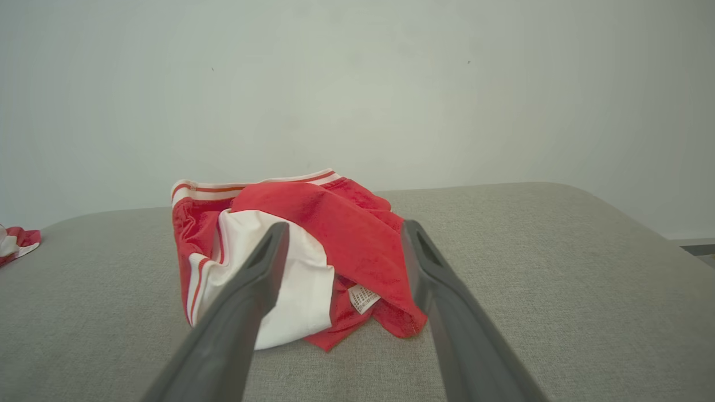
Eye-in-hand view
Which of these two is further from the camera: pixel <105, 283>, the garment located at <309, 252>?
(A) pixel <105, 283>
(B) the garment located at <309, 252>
(A)
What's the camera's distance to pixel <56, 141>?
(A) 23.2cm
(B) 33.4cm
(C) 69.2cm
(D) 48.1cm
(C)
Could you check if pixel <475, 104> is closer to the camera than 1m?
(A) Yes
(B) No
(A)
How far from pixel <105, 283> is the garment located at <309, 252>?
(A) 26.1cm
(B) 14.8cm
(A)
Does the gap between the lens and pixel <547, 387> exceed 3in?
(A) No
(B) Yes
(B)
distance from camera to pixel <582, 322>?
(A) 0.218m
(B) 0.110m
(A)
